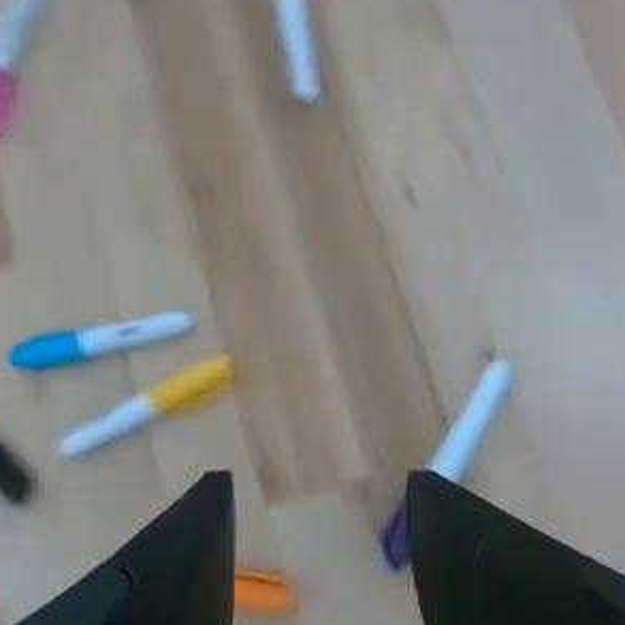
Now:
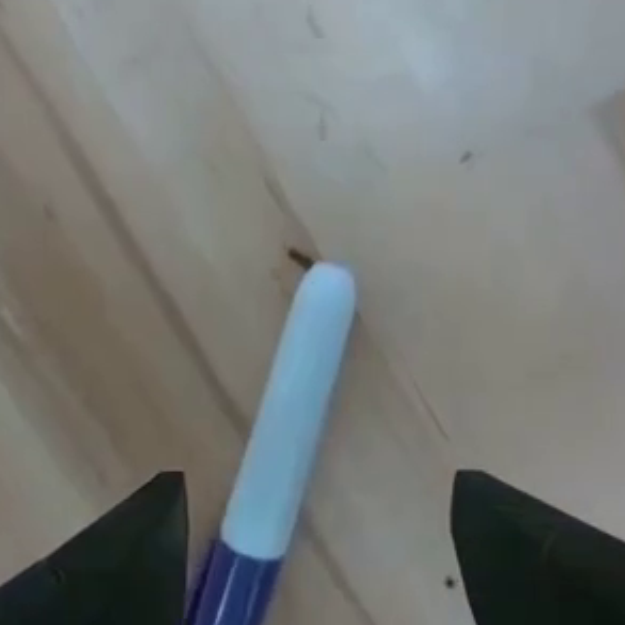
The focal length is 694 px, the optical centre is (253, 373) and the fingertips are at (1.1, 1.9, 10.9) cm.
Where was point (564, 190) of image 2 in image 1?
[617, 351]
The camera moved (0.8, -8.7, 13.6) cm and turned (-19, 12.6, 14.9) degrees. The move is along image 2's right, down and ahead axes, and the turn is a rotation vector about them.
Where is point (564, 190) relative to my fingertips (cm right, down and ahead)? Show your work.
Same point in image 1: (617, 351)
Lens distortion: small
Without the rotation = (617, 351) rotated by (19, -12.6, -14.9) degrees = (415, 47)
Shift in x = 415 - 564 = -149 px
Pixels from centre = 415 - 253 = 162 px
Depth = (focal length × move right - pixels from centre × move ahead) / shift = (694 × 0.8 - 162 × 13.6) / (-149) = (555.2 - 2203.2) / (-149) = -1648 / (-149) = 11.1 cm
Right of the camera = (x - centre x) × depth / focal length = (564 - 253) × 11.1 / 694 = 5.0 cm
Down from the camera = (y - centre y) × depth / focal length = (190 - 373) × 11.1 / 694 = -2.9 cm
From the fingertips = (right, down, depth) - fingertips = (5.0, -2.9, 11.1) - (1.1, 1.9, 10.9) = (3.9, -4.8, 0.2) cm
Is that point where the fingertips would close? no
